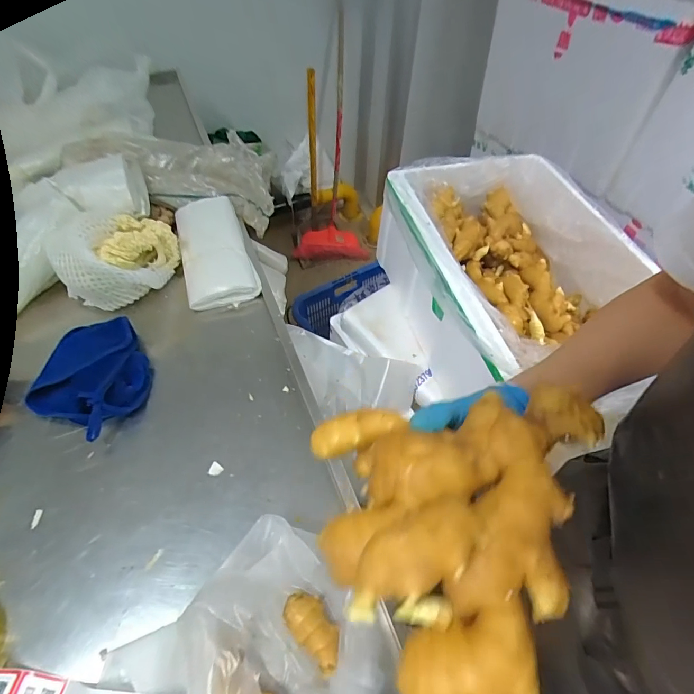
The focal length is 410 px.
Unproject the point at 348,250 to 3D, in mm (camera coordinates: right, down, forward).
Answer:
(9, -476, 2020)

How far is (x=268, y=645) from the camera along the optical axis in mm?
479

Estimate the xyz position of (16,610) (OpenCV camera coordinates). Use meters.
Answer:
(-0.402, 0.321, 0.496)

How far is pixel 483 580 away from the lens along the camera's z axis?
244 millimetres

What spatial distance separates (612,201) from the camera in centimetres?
115.8

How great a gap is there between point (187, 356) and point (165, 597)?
0.359m

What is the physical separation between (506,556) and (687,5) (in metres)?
1.279

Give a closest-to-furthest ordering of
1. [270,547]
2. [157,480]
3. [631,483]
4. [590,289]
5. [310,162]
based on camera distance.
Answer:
[631,483] < [270,547] < [157,480] < [590,289] < [310,162]

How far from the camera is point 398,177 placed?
2.575 feet

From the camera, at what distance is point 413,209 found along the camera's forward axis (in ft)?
2.424

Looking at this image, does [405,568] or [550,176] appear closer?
[405,568]

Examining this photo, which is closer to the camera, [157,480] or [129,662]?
[129,662]

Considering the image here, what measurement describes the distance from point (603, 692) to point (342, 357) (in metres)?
0.631

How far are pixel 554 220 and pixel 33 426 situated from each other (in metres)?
0.993

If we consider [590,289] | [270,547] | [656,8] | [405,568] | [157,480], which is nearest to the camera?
[405,568]

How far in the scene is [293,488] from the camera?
1.919 ft

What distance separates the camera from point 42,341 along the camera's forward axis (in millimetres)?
789

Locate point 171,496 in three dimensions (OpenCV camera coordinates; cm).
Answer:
(-24.7, 21.0, 57.4)

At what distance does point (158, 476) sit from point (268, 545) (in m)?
0.233

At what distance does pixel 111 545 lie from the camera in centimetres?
54.0

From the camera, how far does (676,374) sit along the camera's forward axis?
0.284 metres

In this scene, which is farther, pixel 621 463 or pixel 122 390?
pixel 122 390

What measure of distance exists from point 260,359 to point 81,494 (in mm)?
318
